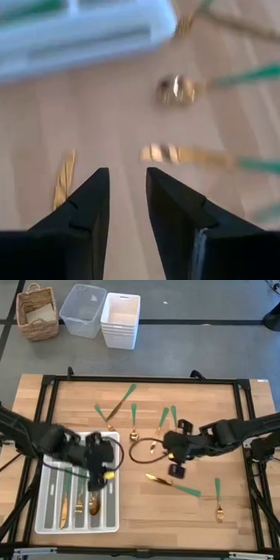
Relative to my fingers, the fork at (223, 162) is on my right.
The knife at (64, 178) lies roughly 22 cm from the fingertips.
